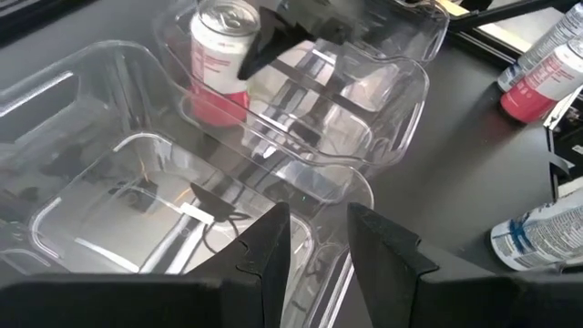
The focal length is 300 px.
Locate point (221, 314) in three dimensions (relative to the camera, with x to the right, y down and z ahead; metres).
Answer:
(-0.009, 0.018, 0.035)

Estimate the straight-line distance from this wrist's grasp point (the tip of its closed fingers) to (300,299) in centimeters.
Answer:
20.1

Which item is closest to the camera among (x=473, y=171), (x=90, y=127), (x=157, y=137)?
(x=90, y=127)

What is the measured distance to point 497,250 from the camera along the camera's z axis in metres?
0.35

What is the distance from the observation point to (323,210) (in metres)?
0.33

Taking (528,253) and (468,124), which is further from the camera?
(468,124)

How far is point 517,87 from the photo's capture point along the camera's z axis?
49.2cm

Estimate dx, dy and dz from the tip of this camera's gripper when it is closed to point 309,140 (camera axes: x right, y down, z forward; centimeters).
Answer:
(0.9, -5.2, 26.8)

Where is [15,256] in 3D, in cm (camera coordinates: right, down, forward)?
(-22.9, 7.4, 24.0)

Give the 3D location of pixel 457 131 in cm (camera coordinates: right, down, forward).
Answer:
(25.6, -5.5, 45.9)

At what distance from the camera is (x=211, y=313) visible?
35 millimetres

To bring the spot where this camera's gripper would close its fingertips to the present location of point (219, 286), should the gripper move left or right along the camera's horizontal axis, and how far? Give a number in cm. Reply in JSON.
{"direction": "left", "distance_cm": 1.9}

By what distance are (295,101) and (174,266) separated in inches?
9.98

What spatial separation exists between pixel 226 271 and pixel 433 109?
19.25 inches

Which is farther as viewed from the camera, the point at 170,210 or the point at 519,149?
the point at 519,149

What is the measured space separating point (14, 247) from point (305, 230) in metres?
0.26

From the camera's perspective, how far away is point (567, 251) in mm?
289

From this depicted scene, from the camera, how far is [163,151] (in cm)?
32.0

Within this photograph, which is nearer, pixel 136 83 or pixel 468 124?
pixel 136 83

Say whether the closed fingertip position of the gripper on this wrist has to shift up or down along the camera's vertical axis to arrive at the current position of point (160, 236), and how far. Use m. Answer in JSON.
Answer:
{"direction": "down", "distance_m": 0.046}

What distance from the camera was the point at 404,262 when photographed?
2.53 inches

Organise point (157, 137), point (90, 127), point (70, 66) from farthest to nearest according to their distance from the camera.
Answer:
point (157, 137) → point (90, 127) → point (70, 66)

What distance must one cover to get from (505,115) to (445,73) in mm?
125

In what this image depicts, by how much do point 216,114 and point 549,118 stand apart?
1.924 ft

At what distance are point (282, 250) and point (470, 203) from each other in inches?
15.39

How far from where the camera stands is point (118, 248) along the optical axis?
262 millimetres

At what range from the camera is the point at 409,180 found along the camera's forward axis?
38.6cm
